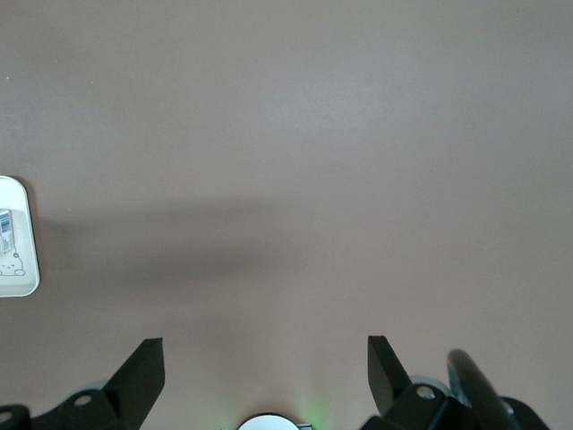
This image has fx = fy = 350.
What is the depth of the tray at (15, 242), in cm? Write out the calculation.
Real size ≈ 21.4 cm
Opposite edges: (20, 182), (20, 296)
Apparent size = 296 − 182 = 114 px
Depth = focal length × real size / apparent size = 350 × 21.4 / 114 = 65.7 cm
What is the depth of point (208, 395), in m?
0.70
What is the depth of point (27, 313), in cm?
65.2
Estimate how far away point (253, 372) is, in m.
0.69
